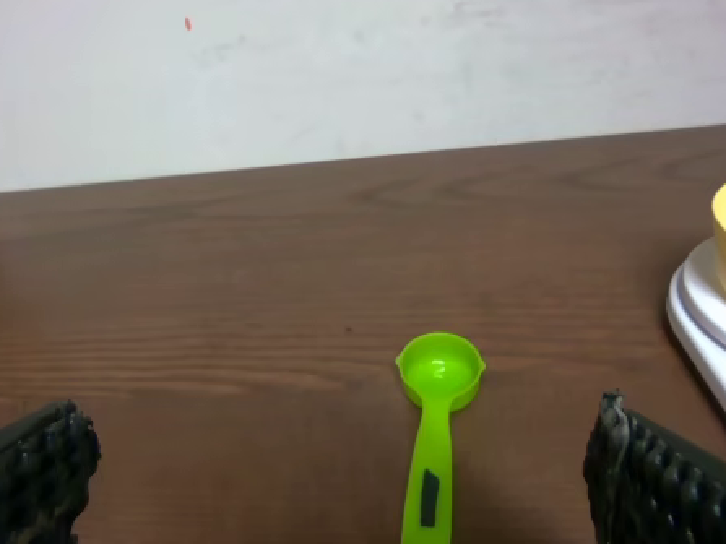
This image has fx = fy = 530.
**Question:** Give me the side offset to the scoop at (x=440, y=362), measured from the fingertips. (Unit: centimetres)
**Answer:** right 5.5

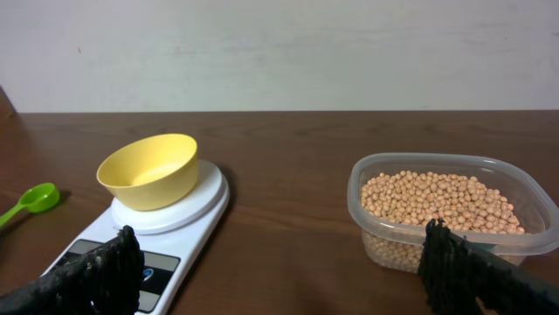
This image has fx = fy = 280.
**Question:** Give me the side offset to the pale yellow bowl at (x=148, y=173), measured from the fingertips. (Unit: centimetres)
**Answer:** left 17.4

